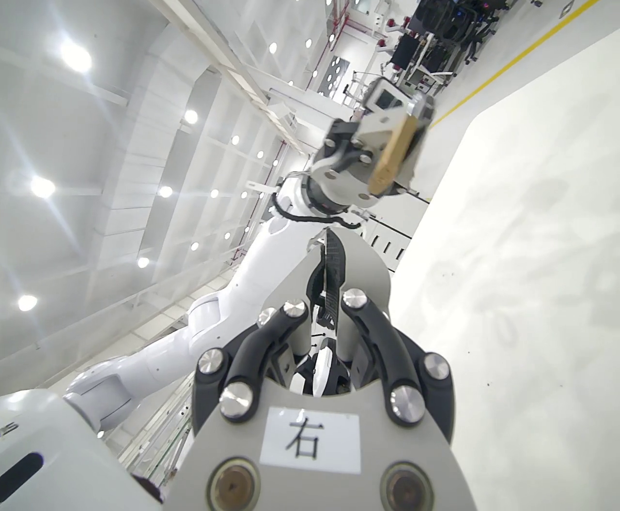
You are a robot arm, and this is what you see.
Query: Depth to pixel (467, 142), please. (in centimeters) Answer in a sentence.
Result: Looking through the camera, pixel (467, 142) is about 48.5 cm away.
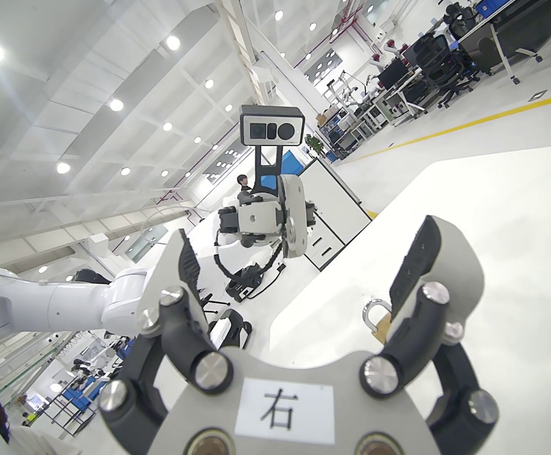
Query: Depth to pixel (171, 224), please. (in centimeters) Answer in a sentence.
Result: Looking through the camera, pixel (171, 224) is about 627.1 cm away.
